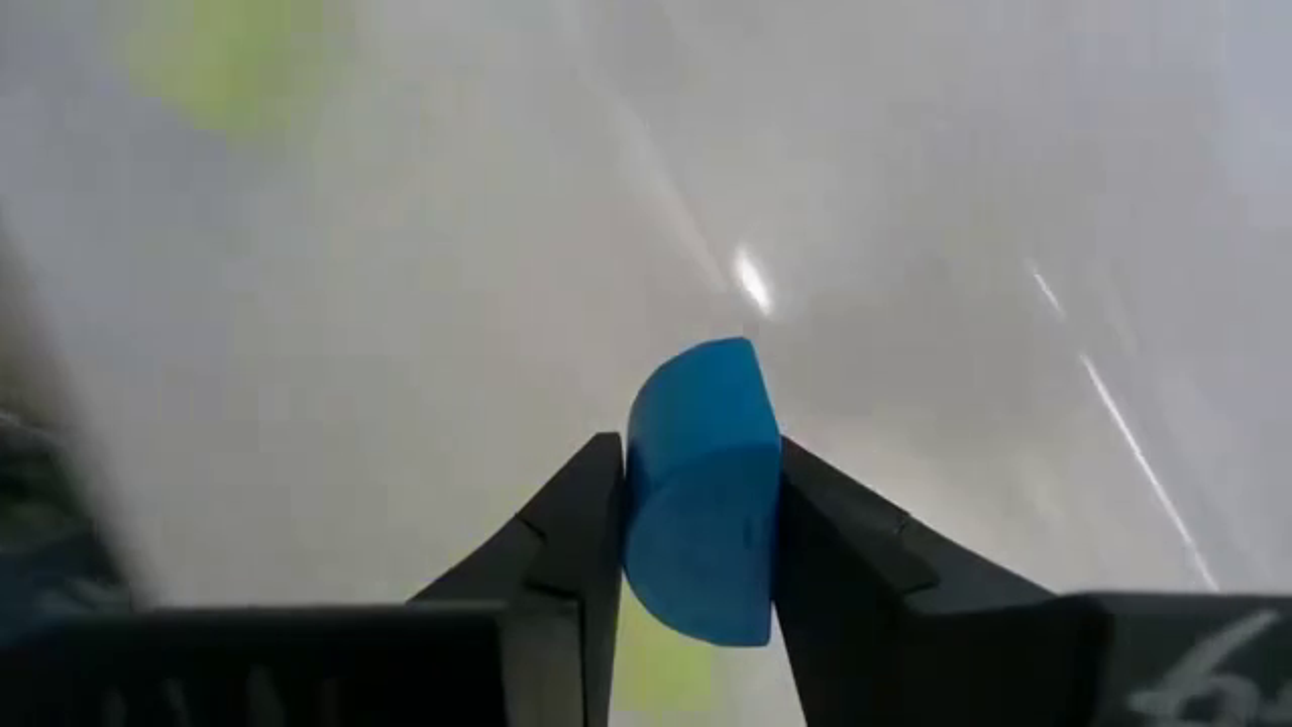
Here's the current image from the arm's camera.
Prompt: From end to end, how long is the blue block at x=701, y=491, in meters? Answer in JSON.
Response: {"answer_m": 0.046}

Prompt: If I'm looking through this camera, how far away is the blue block at x=701, y=491, in meters? Answer in JSON.
Response: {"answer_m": 0.090}

Prompt: Compared to 0.04 metres, is the blue block at x=701, y=491 wider? Answer in JSON.
Response: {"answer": false}

